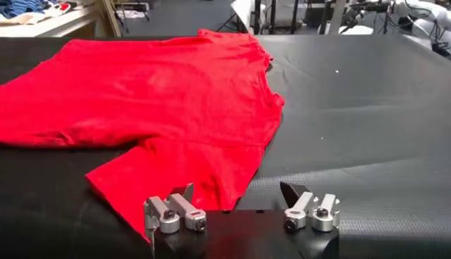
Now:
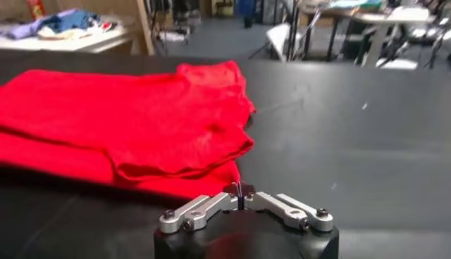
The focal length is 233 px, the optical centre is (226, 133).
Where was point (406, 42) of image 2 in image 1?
[364, 9]
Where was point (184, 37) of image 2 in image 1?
[144, 14]
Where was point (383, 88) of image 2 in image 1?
[349, 53]
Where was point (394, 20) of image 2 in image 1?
out of view
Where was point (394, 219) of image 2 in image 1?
[367, 155]
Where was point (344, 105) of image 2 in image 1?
[318, 71]
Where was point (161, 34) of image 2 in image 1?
[118, 12]
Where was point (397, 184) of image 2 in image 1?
[366, 130]
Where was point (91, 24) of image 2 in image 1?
[48, 6]
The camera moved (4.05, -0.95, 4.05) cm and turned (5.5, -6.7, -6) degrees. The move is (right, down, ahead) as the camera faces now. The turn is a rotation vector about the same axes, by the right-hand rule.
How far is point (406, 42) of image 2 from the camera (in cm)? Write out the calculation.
Same point in image 1: (364, 9)
Lens distortion: small
Corrected for the turn = (364, 9) rotated by (-5.5, 6.7, 6) degrees = (408, 44)
Disparity in x = 408 - 406 = 2 px, too small to triangulate
Estimated depth ~ 124.2 cm
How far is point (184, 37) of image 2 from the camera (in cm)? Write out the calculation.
Same point in image 1: (144, 14)
Lens distortion: small
Corrected for the turn = (144, 14) rotated by (-5.5, 6.7, 6) degrees = (187, 38)
Disparity in x = 187 - 184 = 3 px, too small to triangulate
Estimated depth ~ 445.0 cm
